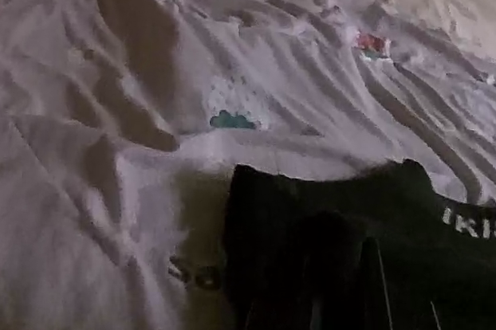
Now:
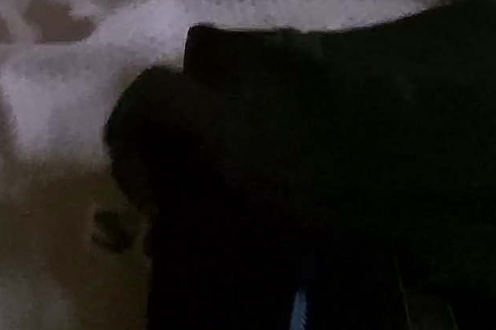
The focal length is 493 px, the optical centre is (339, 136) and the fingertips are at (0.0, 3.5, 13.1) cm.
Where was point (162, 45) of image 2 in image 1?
[209, 165]
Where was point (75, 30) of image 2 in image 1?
[159, 140]
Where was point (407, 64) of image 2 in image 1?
[341, 207]
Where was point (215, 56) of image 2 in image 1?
[246, 184]
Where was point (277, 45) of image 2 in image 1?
[274, 183]
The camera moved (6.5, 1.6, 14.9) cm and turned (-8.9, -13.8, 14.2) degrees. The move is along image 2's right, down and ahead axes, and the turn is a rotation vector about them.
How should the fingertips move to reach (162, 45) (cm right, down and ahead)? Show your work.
Same point in image 1: (209, 165)
Lens distortion: large, but it has little effect on this depth
Without the rotation = (209, 165) rotated by (8.9, 13.8, -14.2) degrees = (331, 105)
Shift in x = 331 − 162 = 169 px
Pixels from centre = 331 − 339 = -8 px
Depth = (focal length × move right − pixels from centre × move ahead) / shift = (493 × 6.5 − (-8) × 14.9) / 169 = (3204.5 − (-119.2)) / 169 = 3323.7 / 169 = 19.7 cm
Right of the camera ≈ -7.5 cm
Down from the camera ≈ -3.8 cm
Offset = (right, down, depth) − fingertips = (-7.5, -3.8, 19.7) − (0.0, 3.5, 13.1) = (-7.5, -7.3, 6.6) cm
Would closing now pinch that exact spot? no
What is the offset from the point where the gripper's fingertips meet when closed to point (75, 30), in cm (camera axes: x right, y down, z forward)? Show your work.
Same point in image 1: (159, 140)
Lens distortion: too large to triangulate
Depth ≈ 17.6 cm
Right of the camera ≈ -10.7 cm
Down from the camera ≈ -4.3 cm
Offset = (right, down, depth) − fingertips = (-10.7, -4.3, 17.6) − (0.0, 3.5, 13.1) = (-10.7, -7.8, 4.5) cm
Would closing now pinch that exact spot? no
